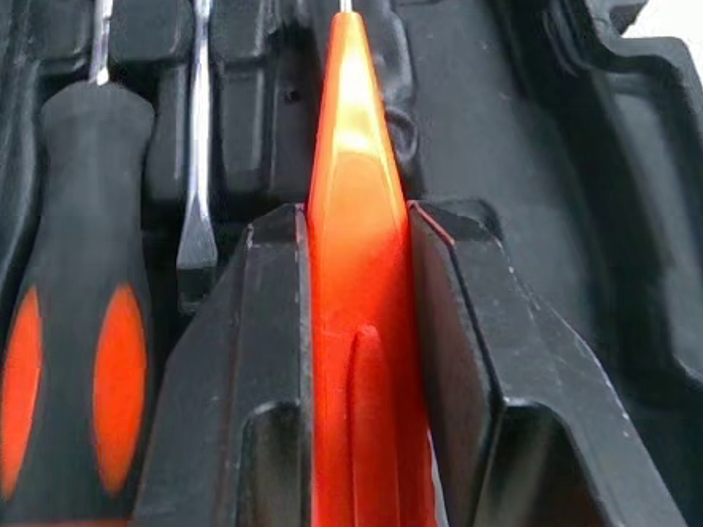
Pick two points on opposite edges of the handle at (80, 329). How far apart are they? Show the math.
Actual size ≈ 2.3 cm
Edge pixels: (15, 320), (152, 340)
Apparent size = √((152 - 15)² + (340 - 320)²) = 138 px
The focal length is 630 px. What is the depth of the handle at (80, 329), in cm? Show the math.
Distance = focal length × actual size / apparent size = 630 × 2.3 / 138 = 10.5 cm
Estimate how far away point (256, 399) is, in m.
0.06
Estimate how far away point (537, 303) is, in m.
0.07
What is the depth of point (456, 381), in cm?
6.7
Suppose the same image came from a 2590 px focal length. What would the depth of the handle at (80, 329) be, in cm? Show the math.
Distance = focal length × actual size / apparent size = 2590 × 2.3 / 138 = 43.2 cm
